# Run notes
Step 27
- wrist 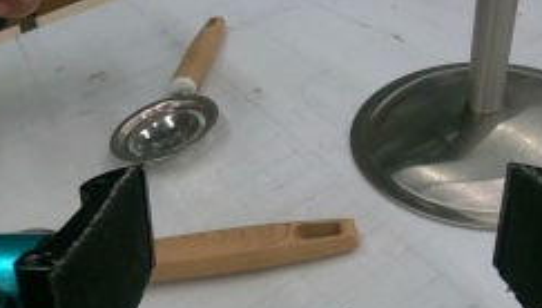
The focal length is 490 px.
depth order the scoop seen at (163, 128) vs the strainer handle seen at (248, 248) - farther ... The scoop
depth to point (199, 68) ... 372 millimetres
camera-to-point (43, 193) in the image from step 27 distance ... 311 millimetres
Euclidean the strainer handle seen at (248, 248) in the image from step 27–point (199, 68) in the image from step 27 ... 192 millimetres
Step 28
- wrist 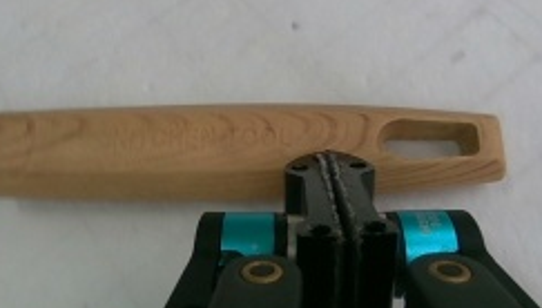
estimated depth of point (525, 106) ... 118 millimetres
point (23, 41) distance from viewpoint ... 143 millimetres
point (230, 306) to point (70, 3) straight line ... 121 millimetres
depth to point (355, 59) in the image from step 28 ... 129 millimetres
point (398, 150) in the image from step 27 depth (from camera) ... 270 millimetres
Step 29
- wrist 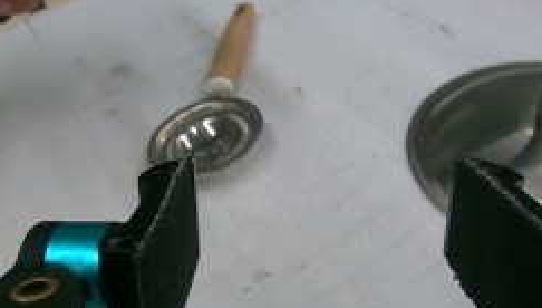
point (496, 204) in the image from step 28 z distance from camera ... 109 millimetres
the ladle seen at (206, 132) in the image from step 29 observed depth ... 304 millimetres
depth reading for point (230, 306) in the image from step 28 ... 60 millimetres
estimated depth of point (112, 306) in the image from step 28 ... 109 millimetres
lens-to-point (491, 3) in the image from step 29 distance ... 372 millimetres
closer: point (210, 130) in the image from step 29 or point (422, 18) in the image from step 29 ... Point (210, 130) in the image from step 29
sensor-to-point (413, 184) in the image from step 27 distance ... 248 millimetres
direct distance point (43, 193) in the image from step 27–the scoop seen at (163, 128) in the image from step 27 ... 87 millimetres
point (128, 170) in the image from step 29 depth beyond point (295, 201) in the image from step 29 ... 45 millimetres
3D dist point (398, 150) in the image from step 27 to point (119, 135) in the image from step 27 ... 180 millimetres
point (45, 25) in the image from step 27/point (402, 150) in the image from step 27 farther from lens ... Point (45, 25) in the image from step 27
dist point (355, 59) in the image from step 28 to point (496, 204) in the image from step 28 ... 50 millimetres
